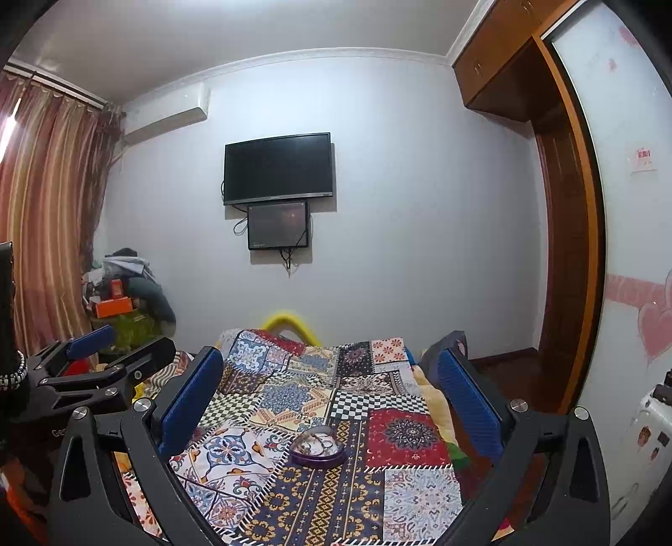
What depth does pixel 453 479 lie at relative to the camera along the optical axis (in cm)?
29.2

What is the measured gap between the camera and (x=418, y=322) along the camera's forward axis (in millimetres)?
1696

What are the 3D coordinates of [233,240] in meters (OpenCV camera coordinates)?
(-0.642, -0.259, 1.678)

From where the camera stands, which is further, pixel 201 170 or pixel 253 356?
pixel 201 170

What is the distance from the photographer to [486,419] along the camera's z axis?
0.243 feet

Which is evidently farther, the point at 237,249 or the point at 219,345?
the point at 237,249

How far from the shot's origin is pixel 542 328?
1575 mm

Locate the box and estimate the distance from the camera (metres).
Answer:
(318, 446), 0.415 metres

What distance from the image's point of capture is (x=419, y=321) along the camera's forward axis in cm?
169.4

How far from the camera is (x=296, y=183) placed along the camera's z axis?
5.086 ft

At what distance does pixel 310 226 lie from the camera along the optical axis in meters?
1.643

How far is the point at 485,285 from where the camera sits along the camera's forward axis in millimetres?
1644

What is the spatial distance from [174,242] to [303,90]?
4.865 ft

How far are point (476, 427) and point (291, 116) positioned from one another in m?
1.928

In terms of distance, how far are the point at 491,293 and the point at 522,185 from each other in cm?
91.0

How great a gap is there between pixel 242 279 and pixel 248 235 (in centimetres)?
30.8

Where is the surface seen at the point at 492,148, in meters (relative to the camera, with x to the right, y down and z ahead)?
(1.264, -0.993, 1.512)

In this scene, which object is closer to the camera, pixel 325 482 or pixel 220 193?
pixel 325 482
